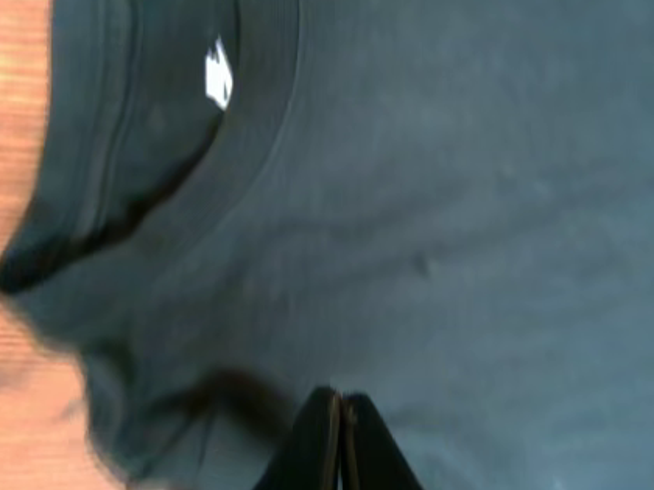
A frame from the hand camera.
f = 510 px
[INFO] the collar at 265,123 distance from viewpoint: 6.1 inches
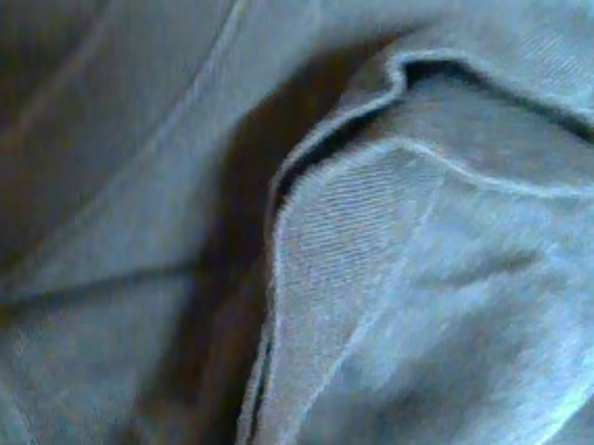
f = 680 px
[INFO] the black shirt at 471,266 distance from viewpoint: 5.1 inches
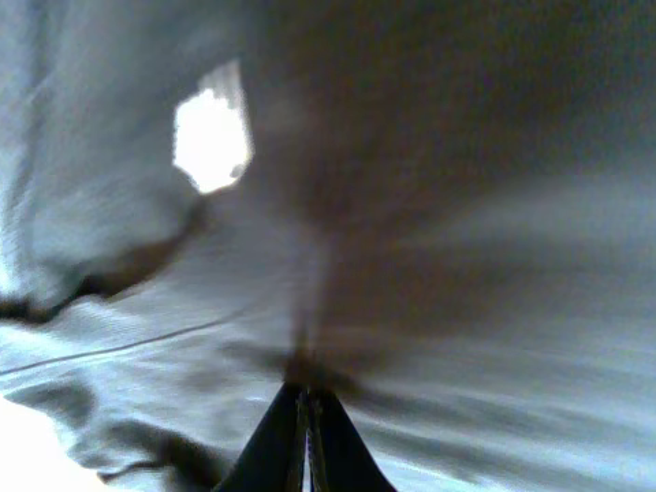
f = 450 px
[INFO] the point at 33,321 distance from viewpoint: 4.3 inches
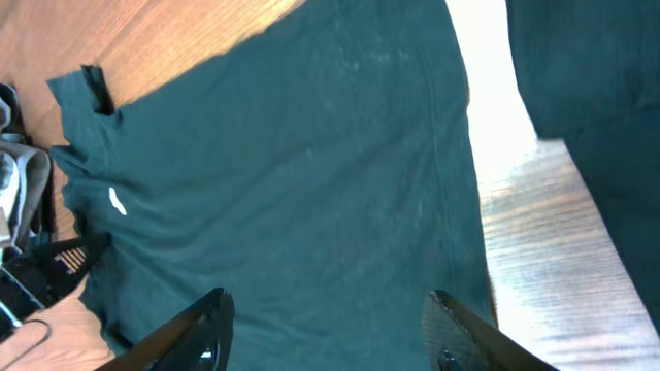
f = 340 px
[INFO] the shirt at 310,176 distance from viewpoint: 11.0 inches
